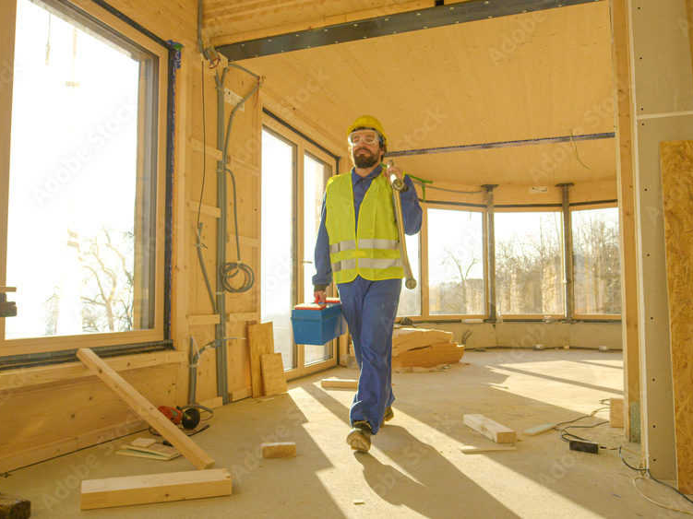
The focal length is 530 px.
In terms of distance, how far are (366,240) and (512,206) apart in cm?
820

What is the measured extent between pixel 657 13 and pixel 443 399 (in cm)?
331

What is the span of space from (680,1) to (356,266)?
216 centimetres

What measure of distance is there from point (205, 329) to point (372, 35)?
273 cm

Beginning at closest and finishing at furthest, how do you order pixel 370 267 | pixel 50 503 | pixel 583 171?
1. pixel 50 503
2. pixel 370 267
3. pixel 583 171

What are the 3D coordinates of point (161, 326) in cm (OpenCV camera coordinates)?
(-137, 50, 392)

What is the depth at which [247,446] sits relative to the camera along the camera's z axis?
3.18 meters

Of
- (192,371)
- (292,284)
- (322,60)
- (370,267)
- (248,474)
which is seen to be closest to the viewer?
(248,474)

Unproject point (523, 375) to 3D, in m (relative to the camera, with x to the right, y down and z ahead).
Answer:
(2.14, 1.41, 6.53)

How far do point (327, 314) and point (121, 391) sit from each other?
1472 millimetres

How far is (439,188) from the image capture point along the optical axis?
1045 centimetres

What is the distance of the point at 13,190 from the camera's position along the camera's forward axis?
285cm

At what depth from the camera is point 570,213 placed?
34.9 ft

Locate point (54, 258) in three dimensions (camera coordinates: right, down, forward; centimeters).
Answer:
(-173, -1, 311)

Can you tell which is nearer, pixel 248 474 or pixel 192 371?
pixel 248 474

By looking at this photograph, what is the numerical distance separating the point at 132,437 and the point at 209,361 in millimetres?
1065

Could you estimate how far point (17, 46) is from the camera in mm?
2884

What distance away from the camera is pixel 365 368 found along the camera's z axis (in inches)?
124

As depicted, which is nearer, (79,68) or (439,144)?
(79,68)

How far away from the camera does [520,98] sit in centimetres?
636

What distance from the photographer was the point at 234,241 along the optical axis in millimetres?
4813

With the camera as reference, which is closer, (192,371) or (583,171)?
(192,371)

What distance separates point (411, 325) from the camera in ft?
29.4
